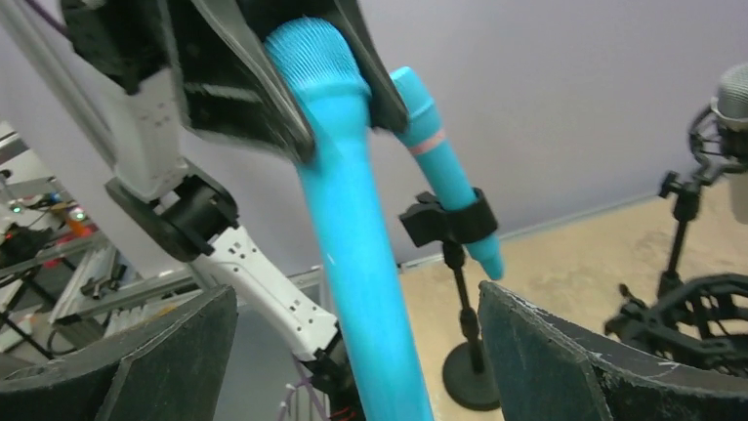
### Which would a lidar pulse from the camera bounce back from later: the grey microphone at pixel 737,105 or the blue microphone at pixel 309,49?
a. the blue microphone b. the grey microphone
b.

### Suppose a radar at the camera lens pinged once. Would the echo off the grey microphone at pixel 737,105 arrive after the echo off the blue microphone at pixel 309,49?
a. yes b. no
a.

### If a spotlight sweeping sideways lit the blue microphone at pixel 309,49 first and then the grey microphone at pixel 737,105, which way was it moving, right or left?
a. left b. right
b.

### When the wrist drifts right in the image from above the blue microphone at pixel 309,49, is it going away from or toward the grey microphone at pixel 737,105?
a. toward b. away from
a.

